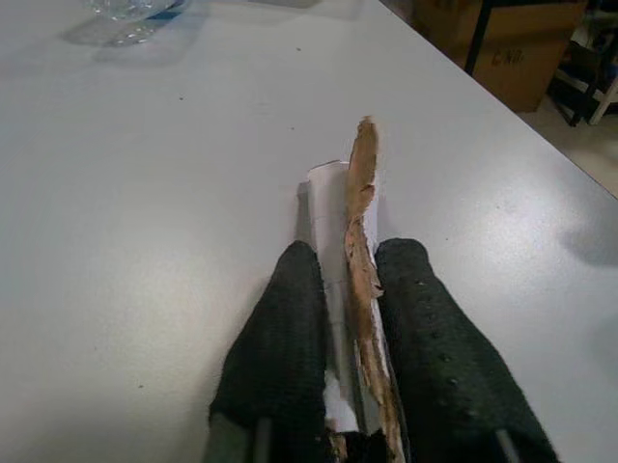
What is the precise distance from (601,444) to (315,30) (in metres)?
0.30

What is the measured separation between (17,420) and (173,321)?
41mm

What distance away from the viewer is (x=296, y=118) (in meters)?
0.20

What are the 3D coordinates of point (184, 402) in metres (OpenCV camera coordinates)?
(-0.031, 0.043, 0.096)

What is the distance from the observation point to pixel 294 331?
0.219 feet

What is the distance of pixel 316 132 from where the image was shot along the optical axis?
0.618 feet

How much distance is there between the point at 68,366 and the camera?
10.3 cm

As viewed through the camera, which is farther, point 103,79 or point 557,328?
point 103,79

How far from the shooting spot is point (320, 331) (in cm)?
7.0

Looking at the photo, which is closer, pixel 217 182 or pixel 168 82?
pixel 217 182

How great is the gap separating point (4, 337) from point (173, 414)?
56mm

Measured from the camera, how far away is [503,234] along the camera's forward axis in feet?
0.46

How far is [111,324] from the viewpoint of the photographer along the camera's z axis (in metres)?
0.11

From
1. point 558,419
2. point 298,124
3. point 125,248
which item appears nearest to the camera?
point 558,419

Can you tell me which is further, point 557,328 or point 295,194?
point 295,194

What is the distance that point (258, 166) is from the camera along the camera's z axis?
6.59 inches

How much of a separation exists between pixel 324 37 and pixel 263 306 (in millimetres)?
266

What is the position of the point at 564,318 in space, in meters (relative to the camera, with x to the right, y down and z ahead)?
(0.076, 0.027, 0.116)

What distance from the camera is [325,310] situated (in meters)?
0.08

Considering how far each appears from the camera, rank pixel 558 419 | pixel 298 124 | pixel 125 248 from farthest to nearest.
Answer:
1. pixel 298 124
2. pixel 125 248
3. pixel 558 419

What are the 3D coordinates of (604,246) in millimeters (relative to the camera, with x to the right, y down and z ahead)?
(104, 6, 137)

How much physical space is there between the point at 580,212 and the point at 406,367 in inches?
5.00

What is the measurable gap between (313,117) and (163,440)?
15.7 centimetres
